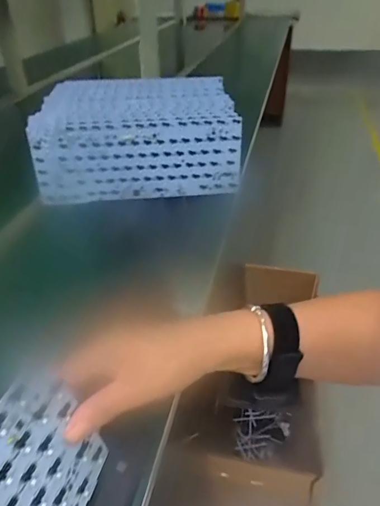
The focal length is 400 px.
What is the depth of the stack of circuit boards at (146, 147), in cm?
70.8
